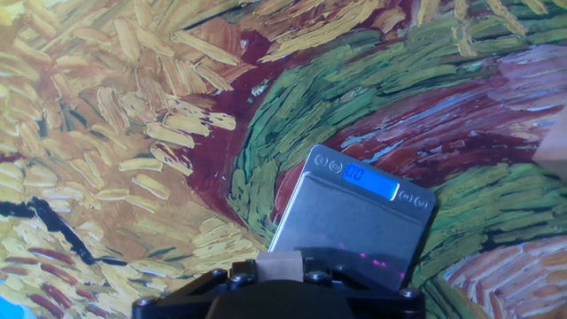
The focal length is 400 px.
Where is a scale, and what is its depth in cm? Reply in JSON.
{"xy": [357, 215], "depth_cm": 31.2}
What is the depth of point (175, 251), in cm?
32.7
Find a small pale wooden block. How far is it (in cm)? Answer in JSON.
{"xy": [550, 156], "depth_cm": 31.5}
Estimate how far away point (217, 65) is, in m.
0.329
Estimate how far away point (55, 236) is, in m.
0.329
